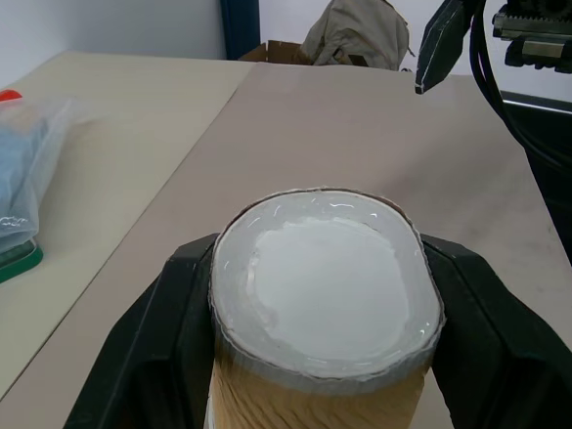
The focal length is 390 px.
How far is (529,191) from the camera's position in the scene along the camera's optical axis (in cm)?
38.9

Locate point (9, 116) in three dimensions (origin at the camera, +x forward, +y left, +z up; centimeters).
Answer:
(44.9, 32.8, 11.6)

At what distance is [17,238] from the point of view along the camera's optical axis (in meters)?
0.30

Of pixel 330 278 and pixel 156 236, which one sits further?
pixel 156 236

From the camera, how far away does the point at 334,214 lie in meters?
0.09

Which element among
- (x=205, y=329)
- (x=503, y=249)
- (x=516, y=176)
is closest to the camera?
(x=205, y=329)

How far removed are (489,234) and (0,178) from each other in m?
0.43

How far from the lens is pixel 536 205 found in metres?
0.37

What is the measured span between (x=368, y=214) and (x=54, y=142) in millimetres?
413

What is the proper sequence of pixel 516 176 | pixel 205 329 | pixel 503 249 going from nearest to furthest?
pixel 205 329 < pixel 503 249 < pixel 516 176

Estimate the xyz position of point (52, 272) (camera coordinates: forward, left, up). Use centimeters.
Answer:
(33.0, 20.4, -5.1)

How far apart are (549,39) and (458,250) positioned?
174mm

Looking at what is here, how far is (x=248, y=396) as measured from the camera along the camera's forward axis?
0.07 meters

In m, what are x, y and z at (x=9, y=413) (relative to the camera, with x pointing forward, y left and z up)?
(0.237, 0.176, -0.127)

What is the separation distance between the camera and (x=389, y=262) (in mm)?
81

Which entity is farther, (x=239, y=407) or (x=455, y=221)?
(x=455, y=221)

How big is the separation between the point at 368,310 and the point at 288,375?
0.02 m

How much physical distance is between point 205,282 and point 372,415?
1.58 inches

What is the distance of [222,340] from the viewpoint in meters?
0.07

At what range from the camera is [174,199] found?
0.40 meters

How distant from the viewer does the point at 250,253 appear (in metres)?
0.08

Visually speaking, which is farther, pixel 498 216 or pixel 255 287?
pixel 498 216

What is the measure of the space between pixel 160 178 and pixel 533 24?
35.9 cm
